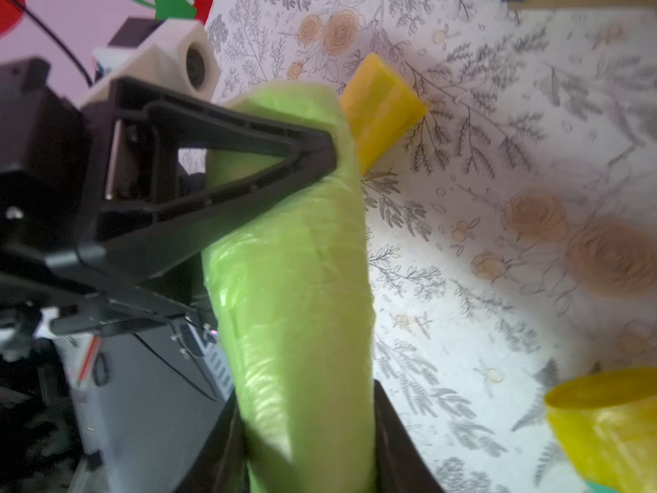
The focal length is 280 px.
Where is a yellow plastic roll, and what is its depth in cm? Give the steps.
Location: (383, 107)
Edge pixels: (344, 89), (396, 140)
Size in the image = √((396 − 344)² + (140 − 89)²) = 73 px
Real size ≈ 5.2 cm
Distance = focal length × real size / size in the image = 280 × 5.2 / 73 = 19.9 cm
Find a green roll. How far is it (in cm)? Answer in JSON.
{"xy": [306, 438], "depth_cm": 6.9}
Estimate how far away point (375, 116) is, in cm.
19.8
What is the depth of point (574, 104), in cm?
16.4
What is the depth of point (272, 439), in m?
0.07
